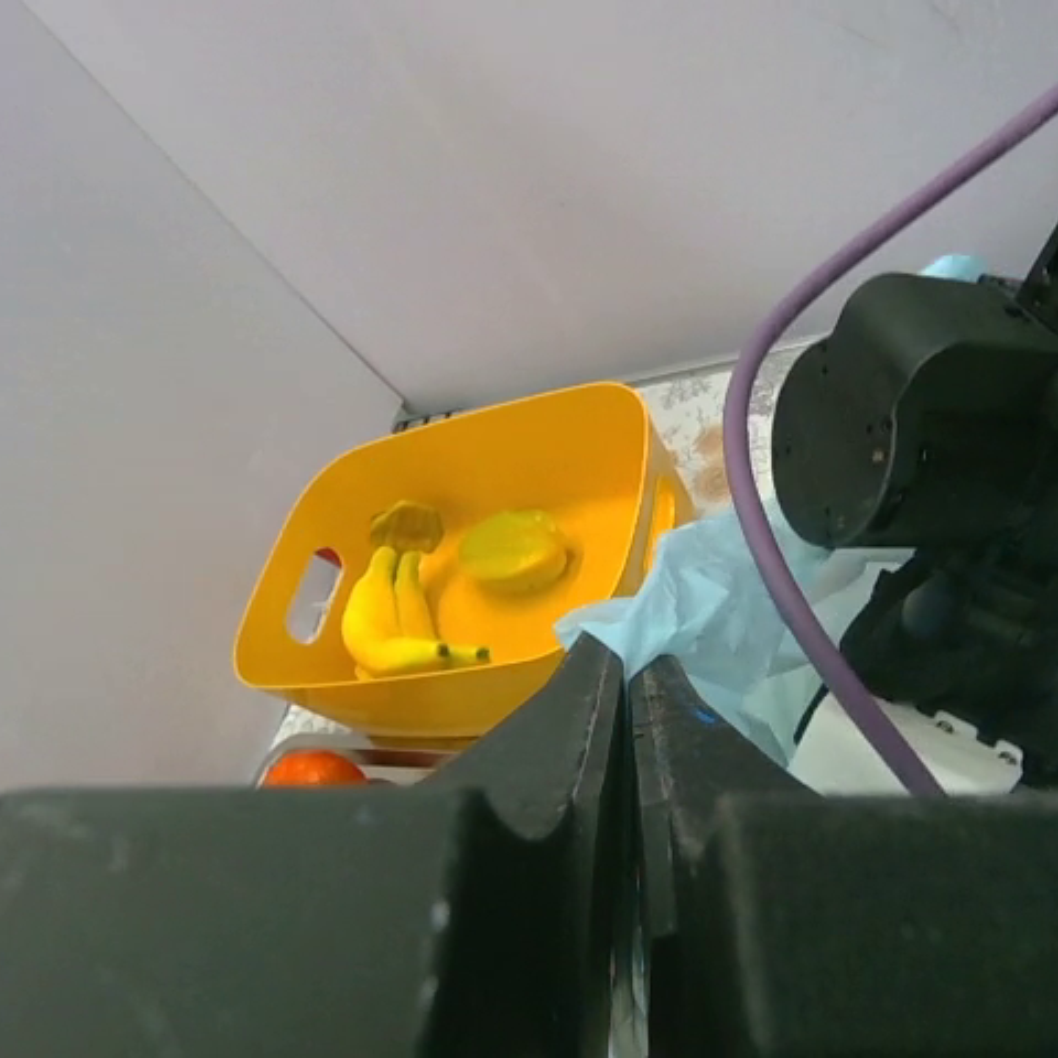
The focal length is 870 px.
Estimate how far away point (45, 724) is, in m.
0.591
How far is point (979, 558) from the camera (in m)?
0.245
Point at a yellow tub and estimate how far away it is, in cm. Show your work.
Pixel: (576, 452)
Opposite edges: (304, 705), (624, 386)
Span in pixels = √((624 − 304)² + (705 − 386)²) = 452 px
True span ≈ 29.4 cm
Depth = focal length × true span / span in pixels = 870 × 29.4 / 452 = 56.6 cm
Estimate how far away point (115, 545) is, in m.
0.647
